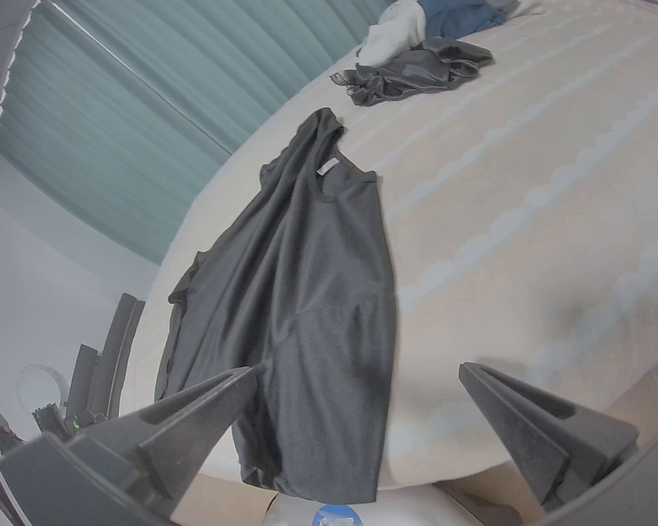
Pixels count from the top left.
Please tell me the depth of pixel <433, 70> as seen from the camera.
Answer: approx. 212mm
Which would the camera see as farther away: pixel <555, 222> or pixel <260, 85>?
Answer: pixel <260, 85>
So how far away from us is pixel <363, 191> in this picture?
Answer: approx. 211mm
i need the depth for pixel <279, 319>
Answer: approx. 199mm
